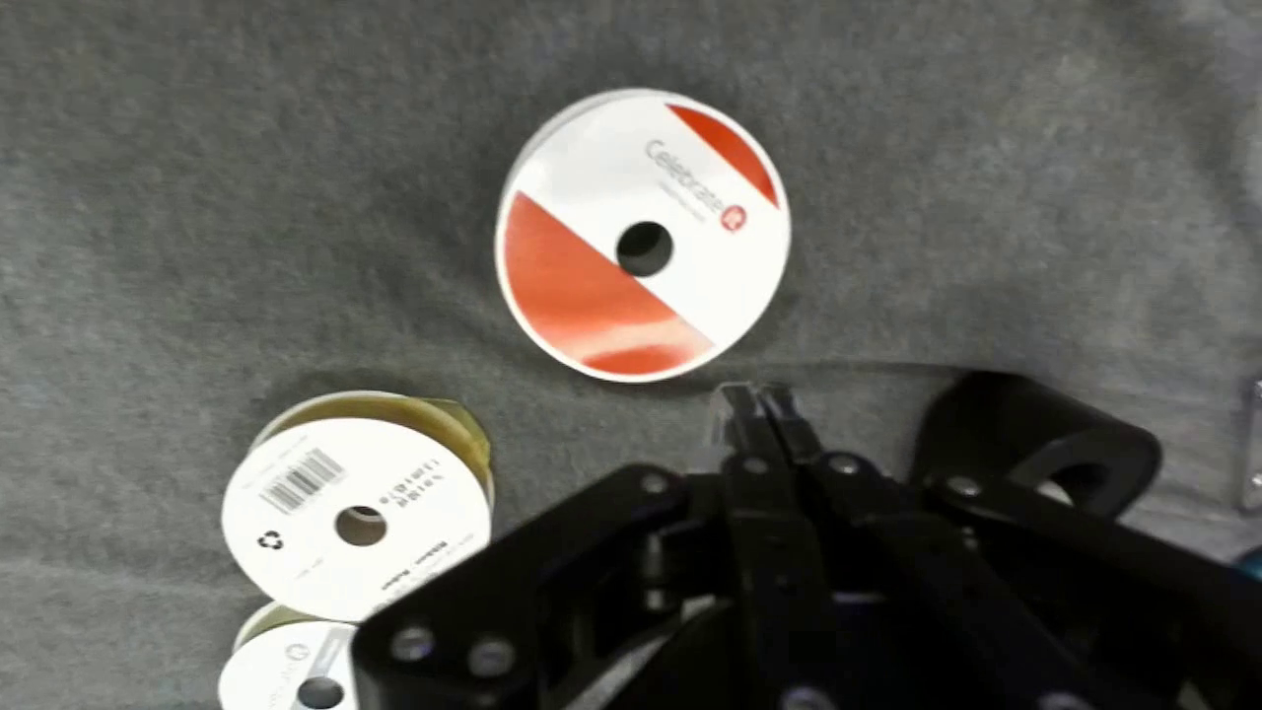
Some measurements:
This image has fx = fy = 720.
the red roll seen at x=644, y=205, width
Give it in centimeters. around 10.0 cm
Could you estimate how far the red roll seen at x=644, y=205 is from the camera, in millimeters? around 237 mm
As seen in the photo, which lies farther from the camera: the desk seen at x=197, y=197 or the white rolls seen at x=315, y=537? the white rolls
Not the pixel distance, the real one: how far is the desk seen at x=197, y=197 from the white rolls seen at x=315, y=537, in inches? around 5.2 in
